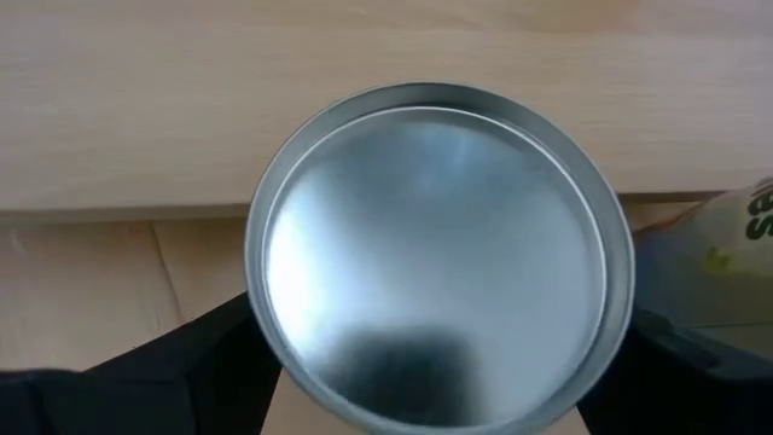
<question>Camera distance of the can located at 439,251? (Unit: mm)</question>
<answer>77 millimetres.</answer>
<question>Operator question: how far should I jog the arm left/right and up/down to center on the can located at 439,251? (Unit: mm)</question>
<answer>0 millimetres to the right and 23 millimetres up.</answer>
